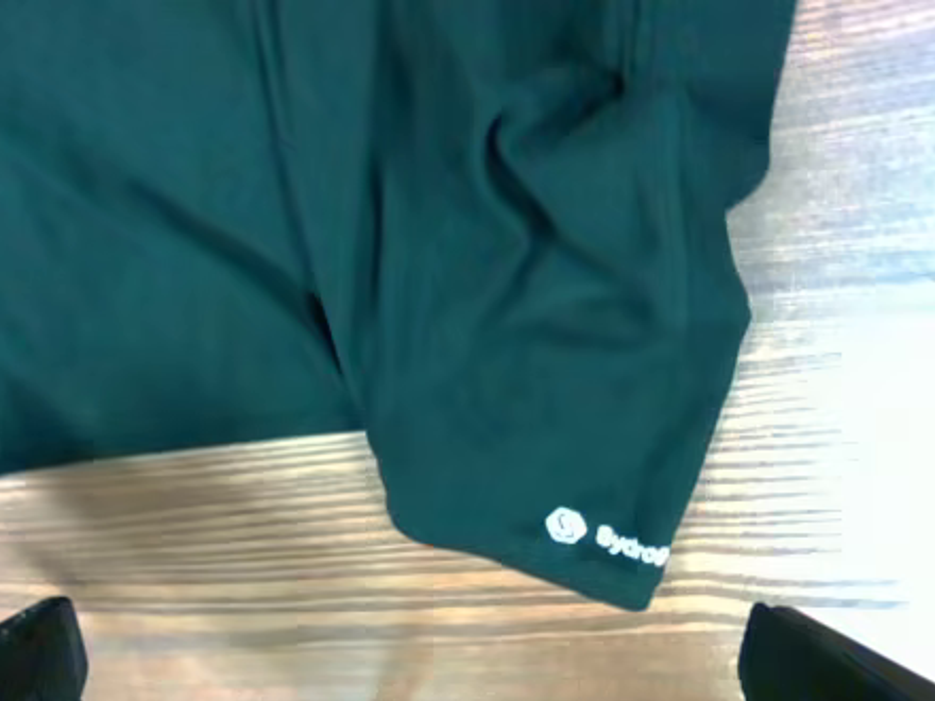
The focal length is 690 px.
How much more forward travel do the fingers need to be level with the garment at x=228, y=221?
A. 1027 millimeters
B. 538 millimeters
C. 282 millimeters
D. 148 millimeters
Answer:
C.
How far sideways must you move the gripper to be aligned with the garment?
A. 104 millimeters to the left
B. 104 millimeters to the right
Answer:
A.
